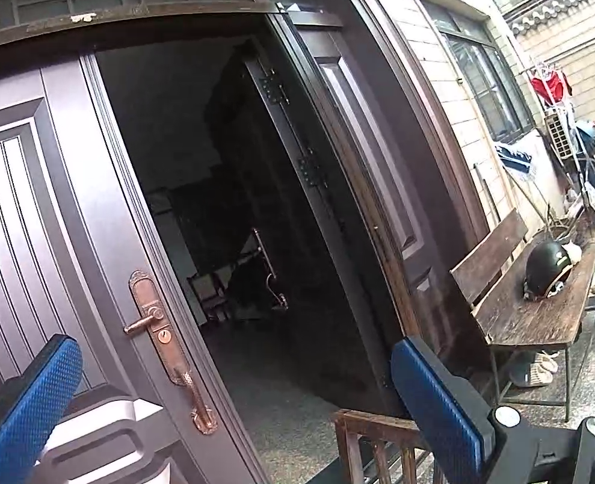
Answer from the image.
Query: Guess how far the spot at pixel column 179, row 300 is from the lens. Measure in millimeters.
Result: 1051 mm
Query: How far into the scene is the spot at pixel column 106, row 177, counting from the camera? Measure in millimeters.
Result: 981 mm
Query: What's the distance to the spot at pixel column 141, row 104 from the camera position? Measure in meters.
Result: 1.742 m
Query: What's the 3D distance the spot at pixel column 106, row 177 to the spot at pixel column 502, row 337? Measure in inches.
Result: 63.4 in
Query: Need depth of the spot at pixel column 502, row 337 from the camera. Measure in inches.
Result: 54.0 in
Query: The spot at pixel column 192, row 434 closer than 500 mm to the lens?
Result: nope
